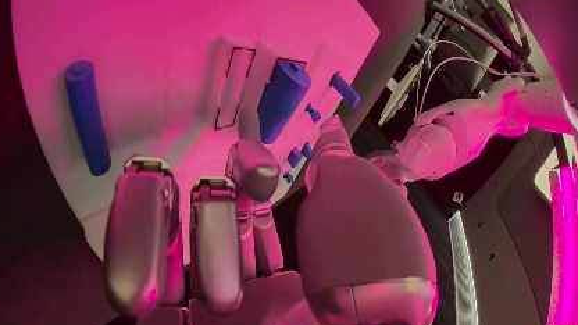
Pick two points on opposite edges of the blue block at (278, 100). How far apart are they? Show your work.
Physical size ≈ 2.7 cm
Edges: (263, 94), (295, 108)
Size in the image = √((295 − 263)² + (108 − 94)²) = 35 px
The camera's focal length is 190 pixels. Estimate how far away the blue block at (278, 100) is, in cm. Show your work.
Distance from the camera = focal length × physical size ÷ size in the image = 190 × 2.7 ÷ 35 = 14.7 cm
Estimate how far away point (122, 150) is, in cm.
9.3
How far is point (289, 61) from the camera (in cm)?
13.2
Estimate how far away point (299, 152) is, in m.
0.30
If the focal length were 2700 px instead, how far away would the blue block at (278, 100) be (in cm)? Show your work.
Distance from the camera = focal length × physical size ÷ size in the image = 2700 × 2.7 ÷ 35 = 208.3 cm
